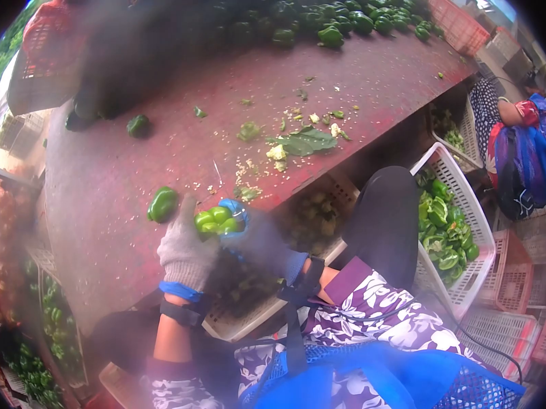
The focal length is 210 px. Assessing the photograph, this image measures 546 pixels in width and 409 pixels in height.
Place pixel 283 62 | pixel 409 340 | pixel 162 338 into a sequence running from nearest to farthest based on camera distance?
pixel 409 340 < pixel 162 338 < pixel 283 62

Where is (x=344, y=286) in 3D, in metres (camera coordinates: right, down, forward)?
(0.099, 0.113, 0.264)

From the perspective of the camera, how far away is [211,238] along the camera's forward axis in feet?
1.057

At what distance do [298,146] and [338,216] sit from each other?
27.5cm

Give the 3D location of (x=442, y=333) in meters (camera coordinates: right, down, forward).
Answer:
(0.219, 0.159, 0.161)

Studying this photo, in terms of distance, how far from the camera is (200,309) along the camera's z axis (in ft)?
0.991

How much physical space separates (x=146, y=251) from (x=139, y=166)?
212 mm

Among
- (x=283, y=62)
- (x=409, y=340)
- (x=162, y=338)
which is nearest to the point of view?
(x=409, y=340)

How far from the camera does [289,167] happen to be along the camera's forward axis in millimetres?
424

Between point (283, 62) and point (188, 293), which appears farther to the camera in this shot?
point (283, 62)

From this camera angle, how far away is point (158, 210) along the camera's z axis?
388 mm

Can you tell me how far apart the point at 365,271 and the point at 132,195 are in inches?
19.97

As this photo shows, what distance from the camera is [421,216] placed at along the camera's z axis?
573mm

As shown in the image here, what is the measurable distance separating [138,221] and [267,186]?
1.003ft

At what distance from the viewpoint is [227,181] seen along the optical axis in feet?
1.383

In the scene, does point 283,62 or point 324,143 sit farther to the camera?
point 283,62

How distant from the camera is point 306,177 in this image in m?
0.416

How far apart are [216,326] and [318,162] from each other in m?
0.465

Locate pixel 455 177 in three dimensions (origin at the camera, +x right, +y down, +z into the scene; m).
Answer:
(0.641, -0.107, 0.524)

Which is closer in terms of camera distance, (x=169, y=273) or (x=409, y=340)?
(x=409, y=340)

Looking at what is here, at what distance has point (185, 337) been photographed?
0.258 m

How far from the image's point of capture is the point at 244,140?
436 millimetres

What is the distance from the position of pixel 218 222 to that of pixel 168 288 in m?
0.134
